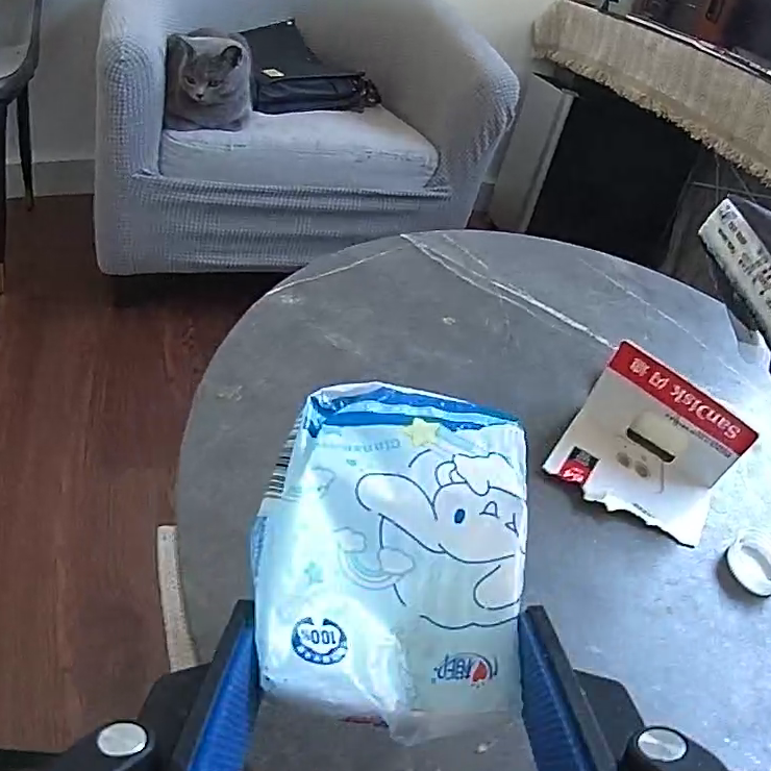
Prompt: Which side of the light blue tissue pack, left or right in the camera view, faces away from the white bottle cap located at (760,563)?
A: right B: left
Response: B

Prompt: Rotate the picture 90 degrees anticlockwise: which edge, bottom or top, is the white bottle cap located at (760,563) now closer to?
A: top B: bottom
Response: A

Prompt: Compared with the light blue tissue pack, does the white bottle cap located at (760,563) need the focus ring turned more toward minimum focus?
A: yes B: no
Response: B

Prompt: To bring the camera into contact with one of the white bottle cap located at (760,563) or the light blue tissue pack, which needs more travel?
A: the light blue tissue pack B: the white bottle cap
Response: B

